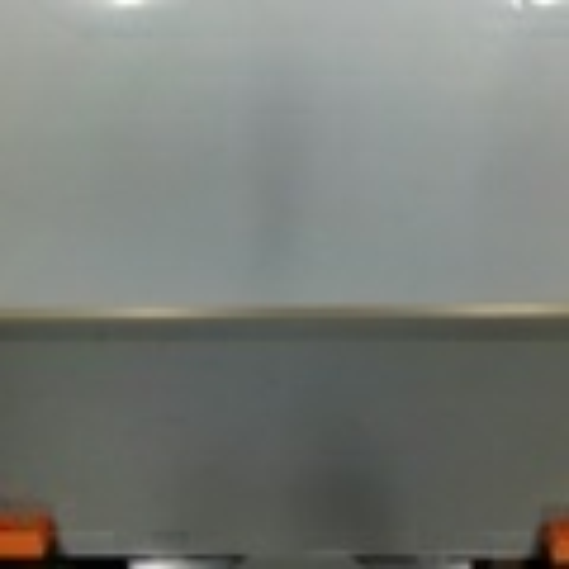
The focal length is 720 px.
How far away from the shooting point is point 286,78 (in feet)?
0.943

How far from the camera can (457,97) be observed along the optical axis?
0.289 meters

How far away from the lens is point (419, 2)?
27.7 cm

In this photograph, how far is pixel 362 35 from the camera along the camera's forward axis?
11.08 inches

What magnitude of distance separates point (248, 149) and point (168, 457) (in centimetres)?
16.6

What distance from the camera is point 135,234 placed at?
312mm

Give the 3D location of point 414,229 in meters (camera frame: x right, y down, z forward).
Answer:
(0.046, -0.033, 0.309)

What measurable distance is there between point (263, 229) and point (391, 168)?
0.198ft

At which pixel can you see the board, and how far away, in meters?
(286,168), 0.300 meters

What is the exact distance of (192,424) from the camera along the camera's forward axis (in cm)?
36.2

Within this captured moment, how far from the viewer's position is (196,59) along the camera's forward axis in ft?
0.941

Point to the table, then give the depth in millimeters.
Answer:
(286, 414), 359 millimeters

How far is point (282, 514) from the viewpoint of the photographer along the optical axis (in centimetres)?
37.8

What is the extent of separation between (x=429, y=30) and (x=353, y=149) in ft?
0.174

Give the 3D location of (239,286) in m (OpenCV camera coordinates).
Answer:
(-0.031, -0.009, 0.320)

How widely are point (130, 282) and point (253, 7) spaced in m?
0.126
